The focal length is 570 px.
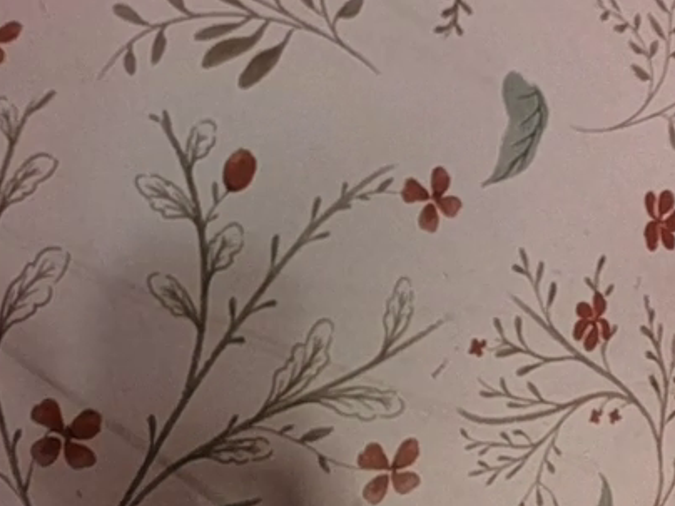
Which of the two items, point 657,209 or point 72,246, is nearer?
point 72,246

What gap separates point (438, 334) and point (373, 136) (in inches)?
1.62

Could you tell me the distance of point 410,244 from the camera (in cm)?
11.1

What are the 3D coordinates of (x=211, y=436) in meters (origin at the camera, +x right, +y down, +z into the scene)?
(-0.023, 0.033, 0.098)

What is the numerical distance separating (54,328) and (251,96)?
2.19 inches

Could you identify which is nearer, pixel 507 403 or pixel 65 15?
pixel 65 15

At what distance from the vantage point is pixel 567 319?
0.12m

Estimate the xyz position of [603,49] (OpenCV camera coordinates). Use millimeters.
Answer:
(69, -52, 130)

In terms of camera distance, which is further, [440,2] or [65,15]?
[440,2]

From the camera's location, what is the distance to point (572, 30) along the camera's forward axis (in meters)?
0.13

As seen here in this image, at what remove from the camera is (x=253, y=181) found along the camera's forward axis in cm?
10.2

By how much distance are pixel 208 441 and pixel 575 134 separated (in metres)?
0.10

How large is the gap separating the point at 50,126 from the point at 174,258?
0.03 metres

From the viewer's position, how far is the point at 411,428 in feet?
0.36

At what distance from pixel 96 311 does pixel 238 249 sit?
0.091 feet

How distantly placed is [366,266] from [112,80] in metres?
0.06

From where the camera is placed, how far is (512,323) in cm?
11.7

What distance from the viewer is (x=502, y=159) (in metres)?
0.12

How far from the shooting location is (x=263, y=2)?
4.11 inches

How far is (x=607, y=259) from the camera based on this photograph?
12.5 centimetres

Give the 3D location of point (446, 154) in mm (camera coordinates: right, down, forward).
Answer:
(22, -20, 114)
